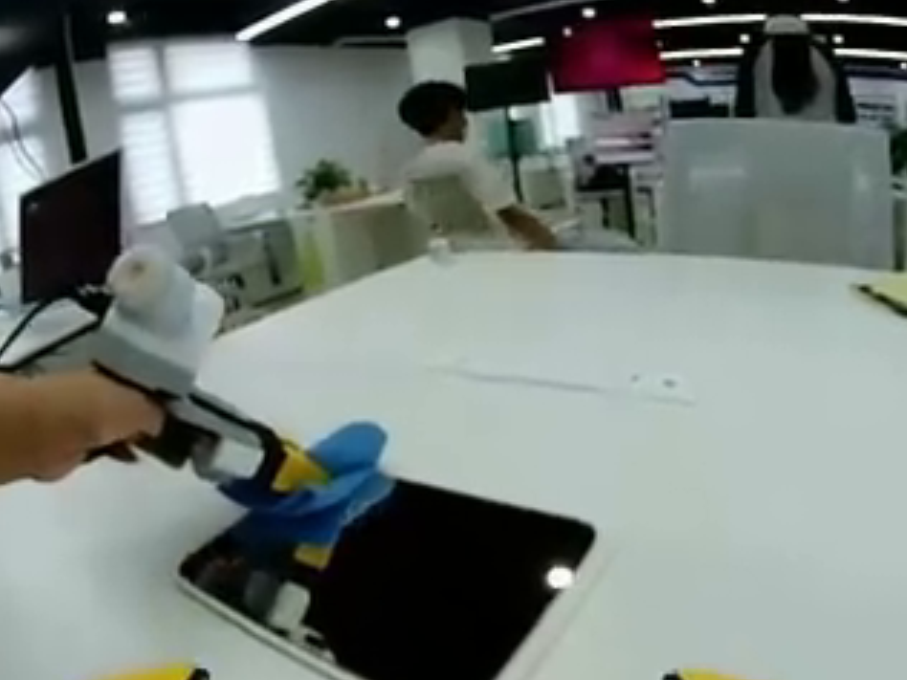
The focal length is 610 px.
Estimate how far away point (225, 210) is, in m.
4.794
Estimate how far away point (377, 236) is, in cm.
406.1
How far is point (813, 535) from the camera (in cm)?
29.0
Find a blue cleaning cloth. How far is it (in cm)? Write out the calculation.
Position in the image: (311, 515)
Endpoints: (239, 534), (378, 465)
Apparent size = sqrt((378 - 239)**2 + (534 - 465)**2) = 155 px
Actual size ~ 10.9 cm
Distance = focal length * actual size / apparent size = 610 * 10.9 / 155 = 42.9 cm
